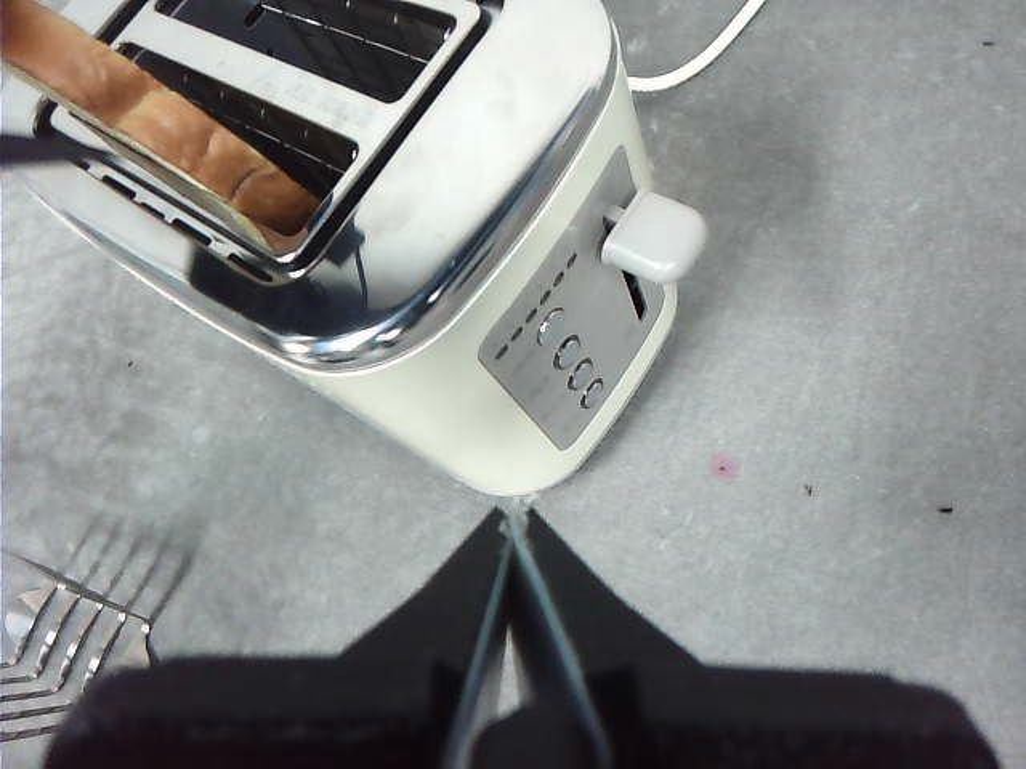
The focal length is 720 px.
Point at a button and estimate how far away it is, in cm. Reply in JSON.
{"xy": [653, 237], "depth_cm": 23.9}
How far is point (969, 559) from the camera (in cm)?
29.3
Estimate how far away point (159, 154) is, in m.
0.20
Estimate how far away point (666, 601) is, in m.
0.32
